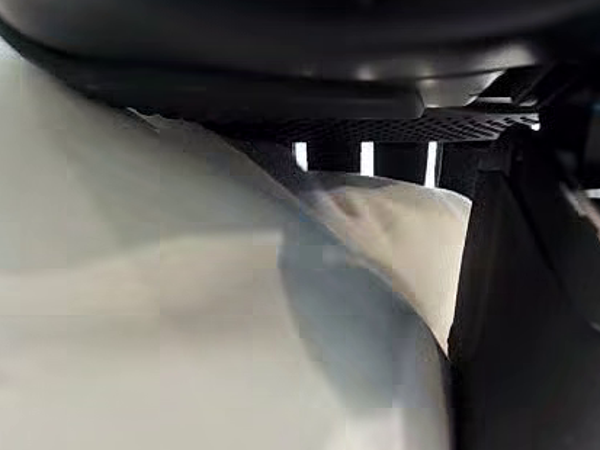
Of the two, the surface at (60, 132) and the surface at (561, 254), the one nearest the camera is the surface at (561, 254).
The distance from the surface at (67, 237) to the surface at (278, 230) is 2.9 cm.
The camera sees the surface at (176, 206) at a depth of 7.0 cm.
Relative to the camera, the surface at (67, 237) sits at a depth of 6.6 cm.
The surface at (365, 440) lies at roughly 6.0 cm from the camera.
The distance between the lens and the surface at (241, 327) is 6.4 cm.
